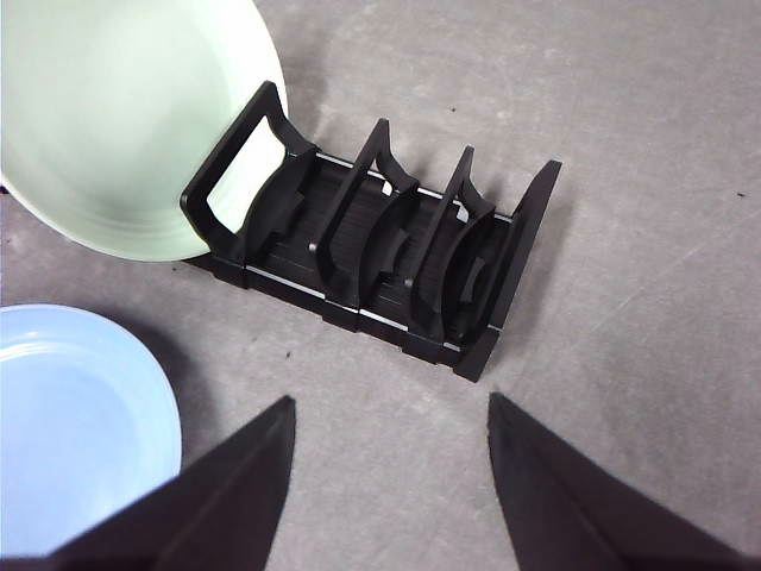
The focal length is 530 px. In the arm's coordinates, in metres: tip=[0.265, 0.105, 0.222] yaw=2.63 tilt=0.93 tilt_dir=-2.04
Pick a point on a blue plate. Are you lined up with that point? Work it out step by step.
Blue plate: at (88, 407)
Spot straight below the gripper: (404, 534)
Gap right in the image: about -0.185 m
Gap up in the image: about 0.065 m
Image right, in the arm's axes = (cos(yaw), sin(yaw)) = (cos(2.63), sin(2.63)) = (-0.872, 0.490)
Image up, in the arm's axes = (-sin(yaw), cos(yaw)) = (-0.490, -0.872)
Move = gap right * image right + gap up * image up = -0.185 * (-0.872, 0.490) + 0.065 * (-0.490, -0.872) = (0.129, -0.147) m
Target = tip + move = (0.265, 0.105) + (0.129, -0.147) = (0.394, -0.042) m
Length of the move = sqrt(0.129^2 + (-0.147)^2) = 0.196 m
Lined up (within 0.02 m)? 0.196 >= 0.02, so no
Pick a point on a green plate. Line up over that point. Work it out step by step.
Green plate: at (123, 92)
Spot straight below the gripper: (404, 534)
Gap right in the image: about -0.167 m
Gap up in the image: about 0.230 m
Image right, in the arm's axes = (cos(yaw), sin(yaw)) = (cos(2.63), sin(2.63)) = (-0.872, 0.490)
Image up, in the arm's axes = (-sin(yaw), cos(yaw)) = (-0.490, -0.872)
Move = gap right * image right + gap up * image up = -0.167 * (-0.872, 0.490) + 0.230 * (-0.490, -0.872) = (0.033, -0.282) m
Target = tip + move = (0.265, 0.105) + (0.033, -0.282) = (0.298, -0.177) m
Length of the move = sqrt(0.033^2 + (-0.282)^2) = 0.284 m
Lined up before moving (within 0.02 m)? 0.284 >= 0.02, so no
